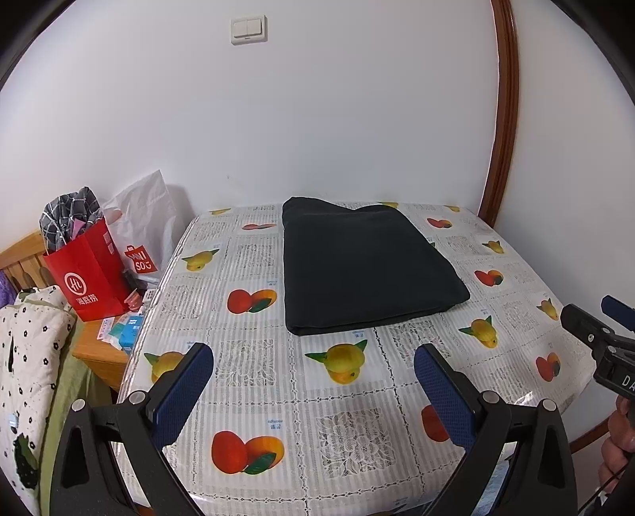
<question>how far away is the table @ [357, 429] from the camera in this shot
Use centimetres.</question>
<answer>23.0 cm or so.</answer>
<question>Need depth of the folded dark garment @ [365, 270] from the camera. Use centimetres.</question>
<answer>Approximately 36.5 cm.</answer>
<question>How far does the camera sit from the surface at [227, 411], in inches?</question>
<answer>Roughly 9.5 in from the viewpoint.</answer>
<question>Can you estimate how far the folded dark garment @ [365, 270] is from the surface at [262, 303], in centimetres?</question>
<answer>Close to 17.0 cm.</answer>
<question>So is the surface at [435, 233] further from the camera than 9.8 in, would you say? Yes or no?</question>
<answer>yes</answer>
